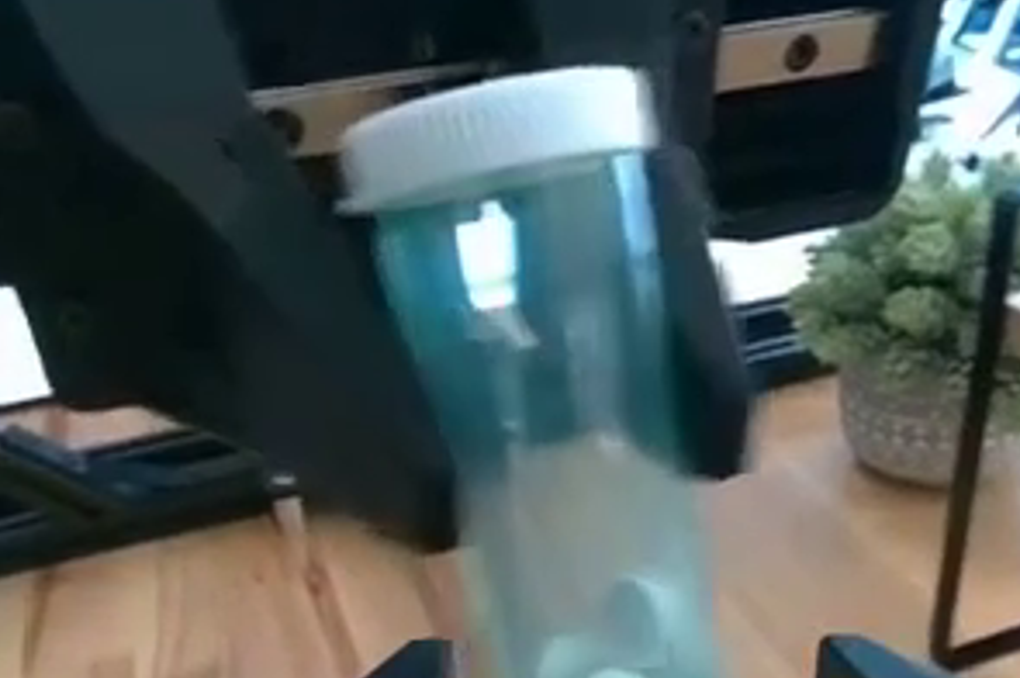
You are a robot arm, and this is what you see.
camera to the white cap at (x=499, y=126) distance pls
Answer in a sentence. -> The camera sees the white cap at (x=499, y=126) at a depth of 9.2 cm.
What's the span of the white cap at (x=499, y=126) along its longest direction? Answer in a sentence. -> At full length, the white cap at (x=499, y=126) measures close to 2.7 cm.
